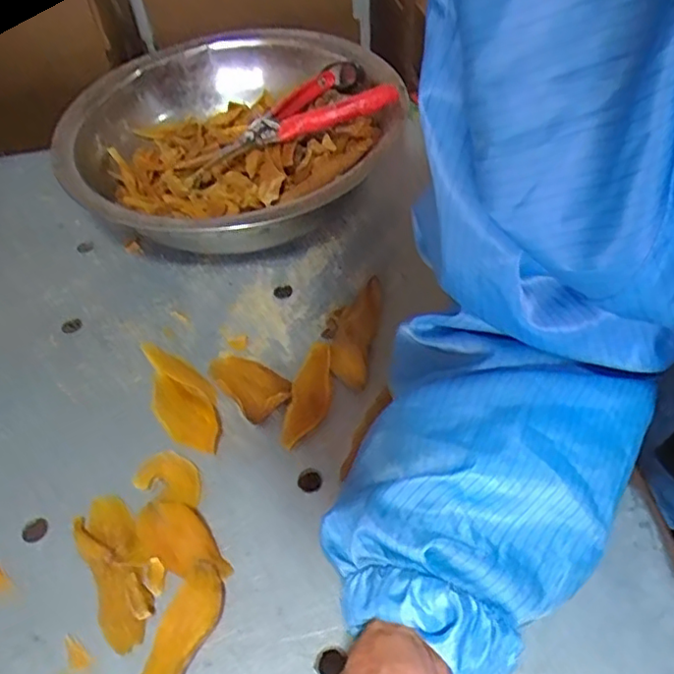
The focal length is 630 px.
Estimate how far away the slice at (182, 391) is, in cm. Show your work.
Edges: (143, 343), (214, 453)
Actual size ≈ 9.0 cm
Apparent size = sqrt((214 - 143)^2 + (453 - 343)^2) = 131 px
Depth = focal length * actual size / apparent size = 630 * 9.0 / 131 = 43.3 cm
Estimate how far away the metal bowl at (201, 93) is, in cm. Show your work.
Edges: (53, 173), (408, 102)
Actual size ≈ 32.2 cm
Apparent size = sqrt((408 - 53)^2 + (173 - 102)^2) = 362 px
Depth = focal length * actual size / apparent size = 630 * 32.2 / 362 = 56.0 cm
